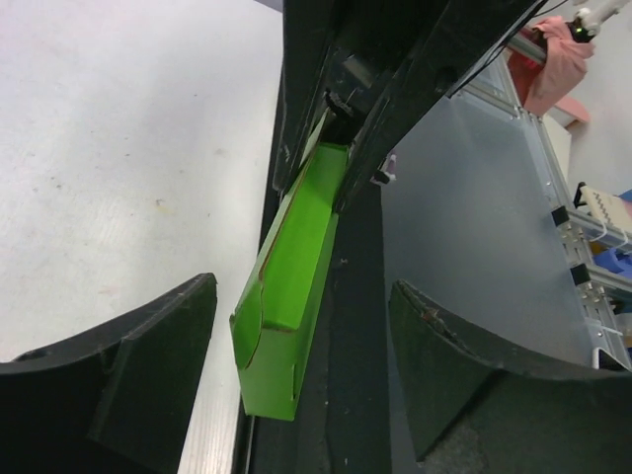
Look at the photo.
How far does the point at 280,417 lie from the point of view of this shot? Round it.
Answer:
18 centimetres
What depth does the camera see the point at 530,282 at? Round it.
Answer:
58 centimetres
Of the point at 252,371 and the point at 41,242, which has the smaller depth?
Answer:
The point at 252,371
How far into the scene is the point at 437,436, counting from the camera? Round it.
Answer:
8 centimetres
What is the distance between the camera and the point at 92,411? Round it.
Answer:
7 centimetres
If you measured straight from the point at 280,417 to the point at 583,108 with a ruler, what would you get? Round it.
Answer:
270 centimetres
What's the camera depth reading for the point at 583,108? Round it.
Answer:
221 centimetres
